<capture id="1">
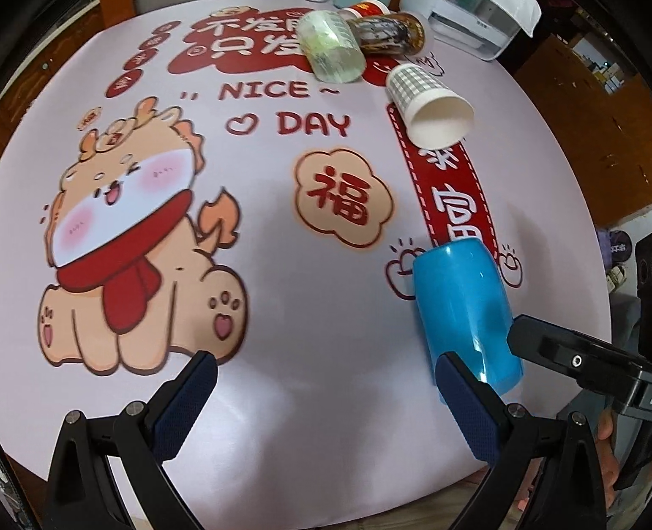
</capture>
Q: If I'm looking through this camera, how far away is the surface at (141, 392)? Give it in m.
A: 0.130 meters
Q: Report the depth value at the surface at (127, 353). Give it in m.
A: 0.135 meters
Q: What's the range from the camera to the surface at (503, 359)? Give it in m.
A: 0.122 meters
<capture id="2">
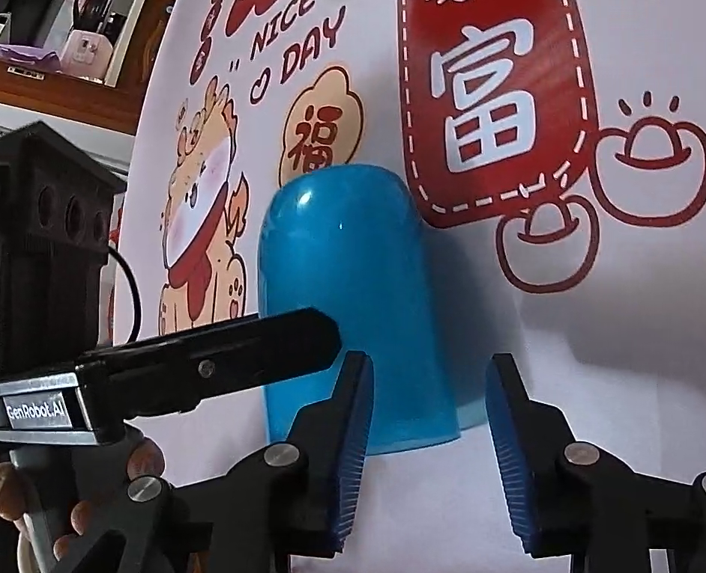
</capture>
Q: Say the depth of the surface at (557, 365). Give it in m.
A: 0.140 meters
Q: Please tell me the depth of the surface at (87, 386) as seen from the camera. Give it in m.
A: 0.104 meters
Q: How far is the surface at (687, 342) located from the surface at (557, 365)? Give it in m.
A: 0.045 meters
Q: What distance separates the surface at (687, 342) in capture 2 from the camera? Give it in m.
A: 0.107 meters
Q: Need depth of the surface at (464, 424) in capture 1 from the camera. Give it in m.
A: 0.074 meters
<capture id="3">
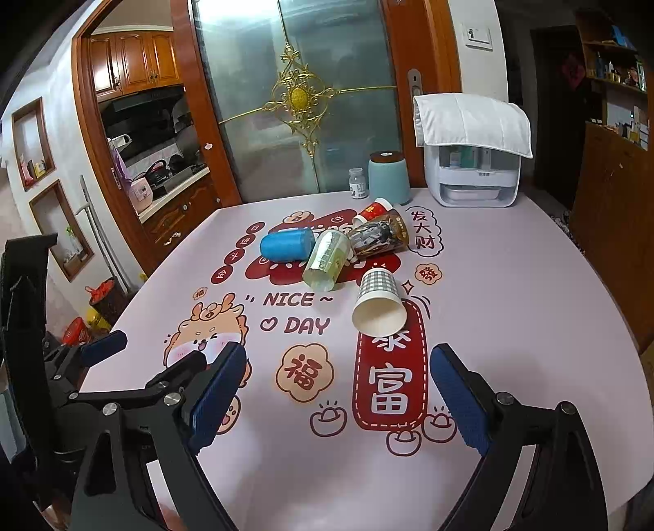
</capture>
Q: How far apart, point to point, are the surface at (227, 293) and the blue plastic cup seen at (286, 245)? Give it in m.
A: 0.159 meters
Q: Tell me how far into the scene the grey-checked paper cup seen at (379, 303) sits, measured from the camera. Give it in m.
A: 0.325 meters
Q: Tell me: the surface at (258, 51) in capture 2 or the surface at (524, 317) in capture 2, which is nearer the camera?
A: the surface at (524, 317) in capture 2
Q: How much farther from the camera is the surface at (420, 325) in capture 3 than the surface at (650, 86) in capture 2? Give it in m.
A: 0.232 meters
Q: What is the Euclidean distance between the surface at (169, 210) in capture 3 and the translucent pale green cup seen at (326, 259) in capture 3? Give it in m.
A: 1.551 meters
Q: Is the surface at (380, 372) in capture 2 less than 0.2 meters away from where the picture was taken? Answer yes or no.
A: yes
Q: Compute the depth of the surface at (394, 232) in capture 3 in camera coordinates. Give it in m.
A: 0.443 meters
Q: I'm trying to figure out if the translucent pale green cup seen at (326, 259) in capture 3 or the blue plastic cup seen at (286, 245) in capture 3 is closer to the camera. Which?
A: the translucent pale green cup
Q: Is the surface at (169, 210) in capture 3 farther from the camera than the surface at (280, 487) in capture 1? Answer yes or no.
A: yes
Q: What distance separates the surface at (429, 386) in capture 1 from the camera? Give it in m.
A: 0.174 meters
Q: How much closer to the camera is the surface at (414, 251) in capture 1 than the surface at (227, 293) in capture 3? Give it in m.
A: 0.279 meters
